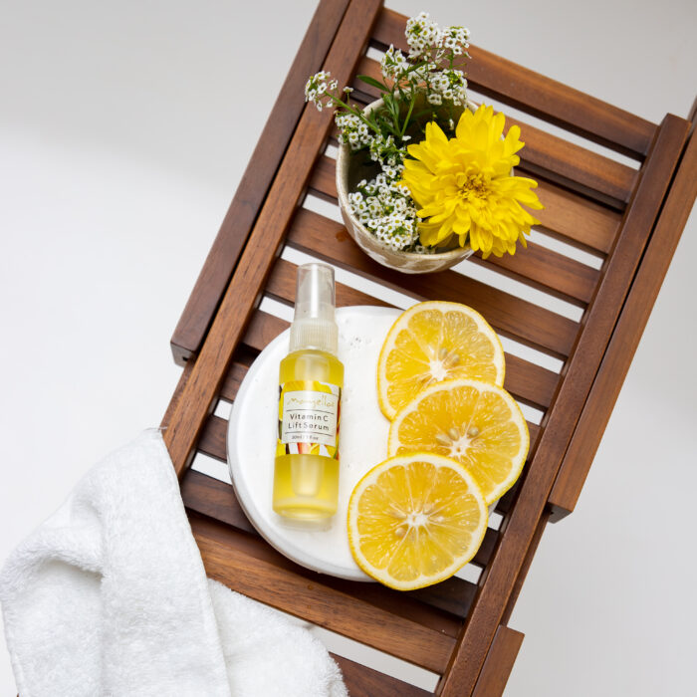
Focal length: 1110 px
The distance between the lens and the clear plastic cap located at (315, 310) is 18.8in.
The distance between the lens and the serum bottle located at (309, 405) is 18.0in.
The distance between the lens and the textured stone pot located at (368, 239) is 18.2in.
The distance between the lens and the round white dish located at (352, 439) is 19.2in.
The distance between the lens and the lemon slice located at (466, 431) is 18.8in.
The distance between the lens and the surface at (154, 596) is 18.0in.
